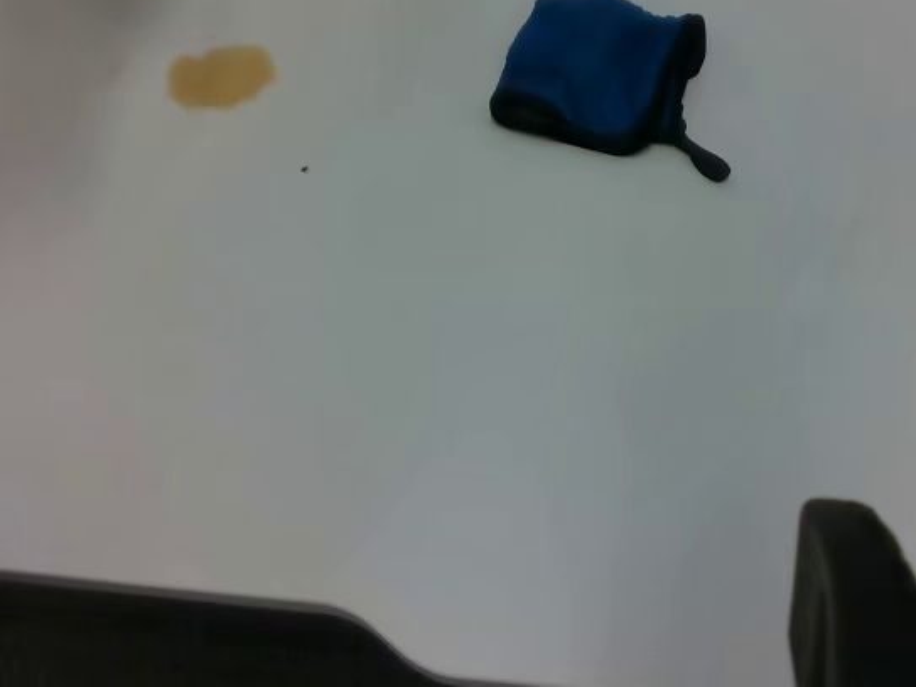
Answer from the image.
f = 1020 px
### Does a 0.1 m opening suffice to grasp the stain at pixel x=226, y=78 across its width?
yes

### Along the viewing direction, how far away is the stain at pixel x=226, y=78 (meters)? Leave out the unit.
0.637

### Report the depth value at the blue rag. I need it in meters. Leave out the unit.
0.624

